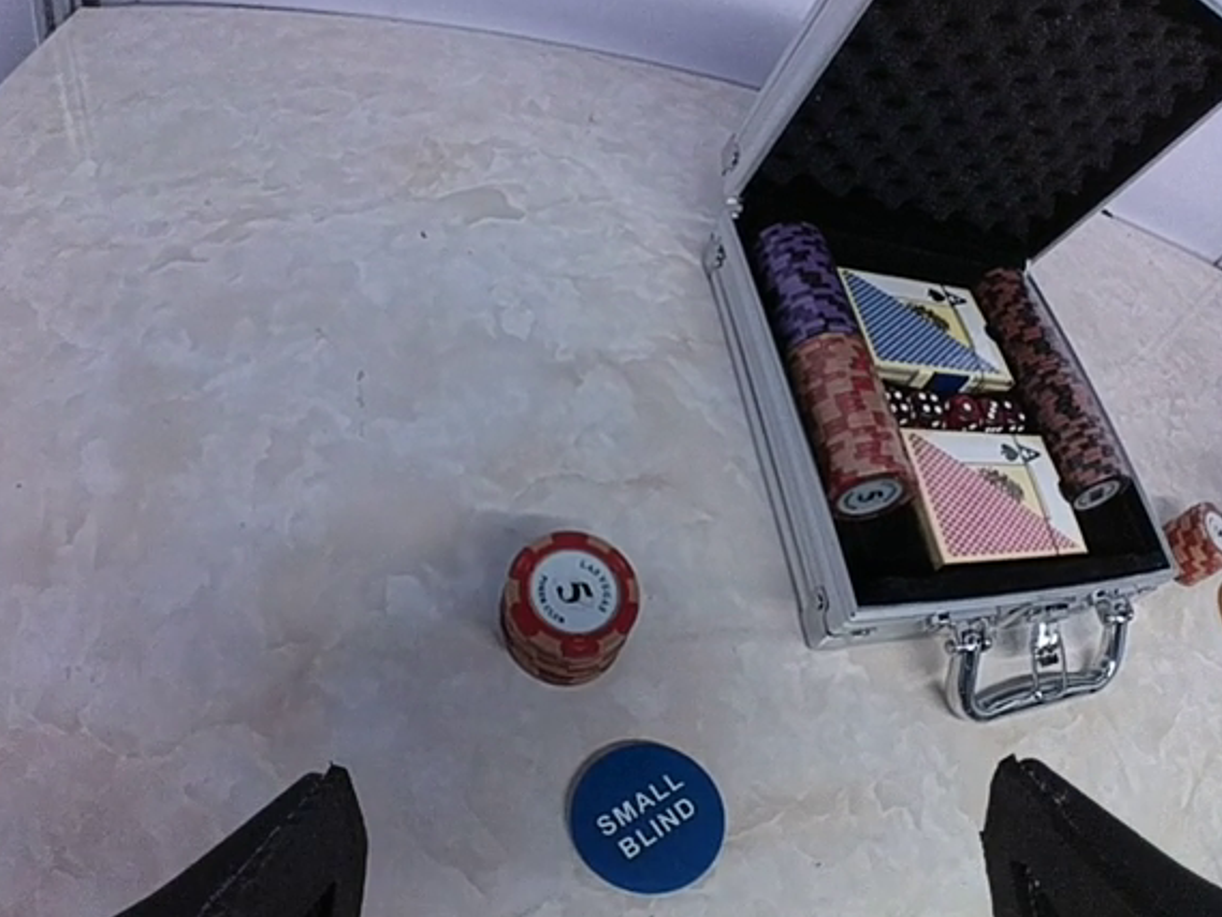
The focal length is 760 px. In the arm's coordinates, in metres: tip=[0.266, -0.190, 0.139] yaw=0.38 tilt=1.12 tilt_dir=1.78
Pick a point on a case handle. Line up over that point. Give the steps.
Case handle: pixel (1053, 683)
Spot straight below the gripper: (520, 873)
Gap right in the image ≈ 0.208 m
Gap up in the image ≈ 0.065 m
Image right, in the arm's axes = (cos(yaw), sin(yaw)) = (cos(0.38), sin(0.38)) = (0.929, 0.371)
Image up, in the arm's axes = (-sin(yaw), cos(yaw)) = (-0.371, 0.929)
Move = gap right × image right + gap up × image up = 0.208 × (0.929, 0.371) + 0.065 × (-0.371, 0.929) = (0.169, 0.138) m
New position = tip + move = (0.266, -0.190) + (0.169, 0.138) = (0.435, -0.052) m
Length of the move = √(0.169² + 0.138²) = 0.218 m
Already lined up (within 0.02 m)? 0.218 ≥ 0.02, so no
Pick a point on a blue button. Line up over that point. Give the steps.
Blue button: pixel (647, 817)
Spot straight below the gripper: (520, 873)
Gap right in the image ≈ 0.038 m
Gap up in the image ≈ 0.019 m
Image right, in the arm's axes = (cos(yaw), sin(yaw)) = (cos(0.38), sin(0.38)) = (0.929, 0.371)
Image up, in the arm's axes = (-sin(yaw), cos(yaw)) = (-0.371, 0.929)
Move = gap right × image right + gap up × image up = 0.038 × (0.929, 0.371) + 0.019 × (-0.371, 0.929) = (0.028, 0.032) m
New position = tip + move = (0.266, -0.190) + (0.028, 0.032) = (0.294, -0.158) m
Length of the move = √(0.028² + 0.032²) = 0.043 m
Already lined up (within 0.02 m)? 0.043 ≥ 0.02, so no
